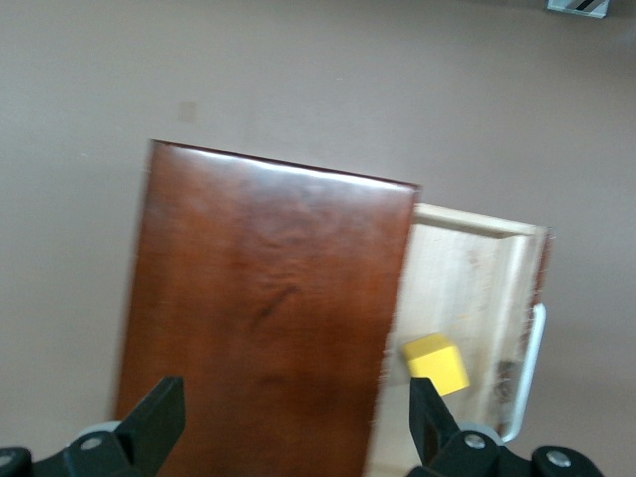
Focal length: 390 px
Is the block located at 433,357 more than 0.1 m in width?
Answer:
no
